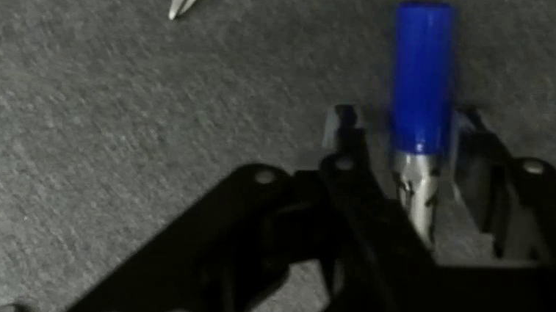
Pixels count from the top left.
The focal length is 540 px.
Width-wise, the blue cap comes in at 0.7 inches.
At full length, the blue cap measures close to 1.8 inches.
